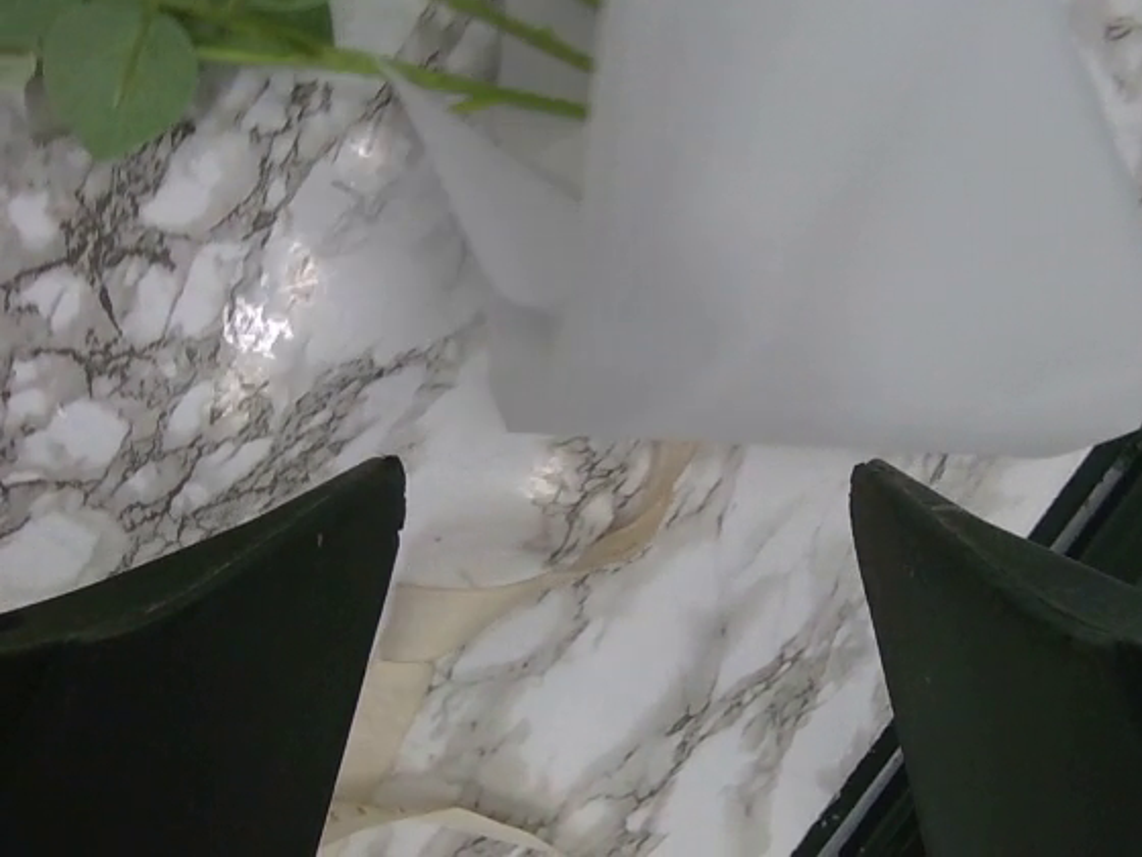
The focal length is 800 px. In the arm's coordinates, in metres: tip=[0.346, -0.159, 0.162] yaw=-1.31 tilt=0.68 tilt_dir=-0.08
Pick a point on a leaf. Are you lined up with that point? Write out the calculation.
Leaf: at (119, 62)
Spot straight below the gripper: (535, 335)
Offset right in the picture ≈ -0.105 m
Offset up in the picture ≈ 0.083 m
Picture right, in the arm's axes = (cos(yaw), sin(yaw)) = (cos(-1.31), sin(-1.31)) = (0.258, -0.966)
Picture up, in the arm's axes = (-sin(yaw), cos(yaw)) = (0.966, 0.258)
Move = offset right * picture right + offset up * picture up = -0.105 * (0.258, -0.966) + 0.083 * (0.966, 0.258) = (0.053, 0.123) m
Goal = tip + move = (0.346, -0.159) + (0.053, 0.123) = (0.399, -0.036) m
Length of the move = sqrt(0.053^2 + 0.123^2) = 0.134 m
Lined up (within 0.02 m)? 0.134 >= 0.02, so no
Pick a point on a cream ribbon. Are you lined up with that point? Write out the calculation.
Cream ribbon: at (433, 621)
Spot straight below the gripper: (535, 335)
Offset right in the picture ≈ -0.043 m
Offset up in the picture ≈ -0.111 m
Picture right, in the arm's axes = (cos(yaw), sin(yaw)) = (cos(-1.31), sin(-1.31)) = (0.258, -0.966)
Picture up, in the arm's axes = (-sin(yaw), cos(yaw)) = (0.966, 0.258)
Move = offset right * picture right + offset up * picture up = -0.043 * (0.258, -0.966) + (-0.111) * (0.966, 0.258) = (-0.118, 0.013) m
Goal = tip + move = (0.346, -0.159) + (-0.118, 0.013) = (0.228, -0.146) m
Length of the move = sqrt((-0.118)^2 + 0.013^2) = 0.119 m
Lined up (within 0.02 m)? 0.119 >= 0.02, so no
